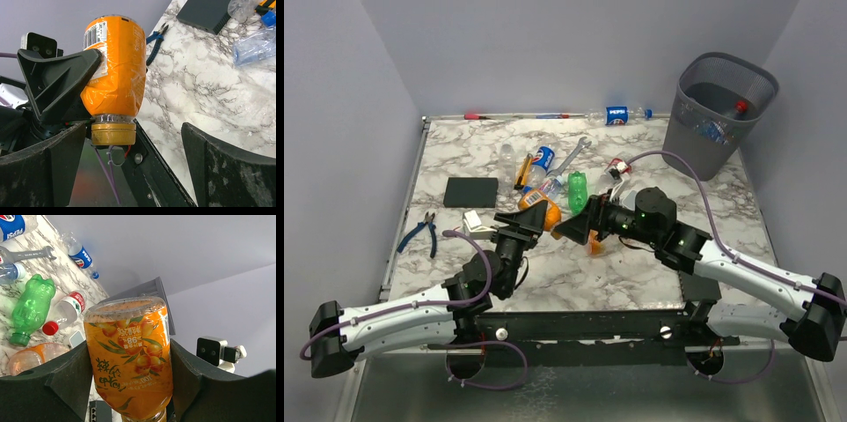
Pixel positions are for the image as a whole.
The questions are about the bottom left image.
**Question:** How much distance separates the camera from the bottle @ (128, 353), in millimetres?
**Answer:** About 104 millimetres from the camera.

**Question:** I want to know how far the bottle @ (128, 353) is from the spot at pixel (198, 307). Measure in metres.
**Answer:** Estimated: 0.892 metres.

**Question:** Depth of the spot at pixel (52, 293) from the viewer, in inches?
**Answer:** The spot at pixel (52, 293) sits about 15.3 inches away.

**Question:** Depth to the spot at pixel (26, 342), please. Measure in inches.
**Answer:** Approximately 13.2 inches.

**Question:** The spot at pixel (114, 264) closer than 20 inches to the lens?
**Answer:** nope

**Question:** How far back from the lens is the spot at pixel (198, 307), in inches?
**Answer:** Approximately 36.5 inches.

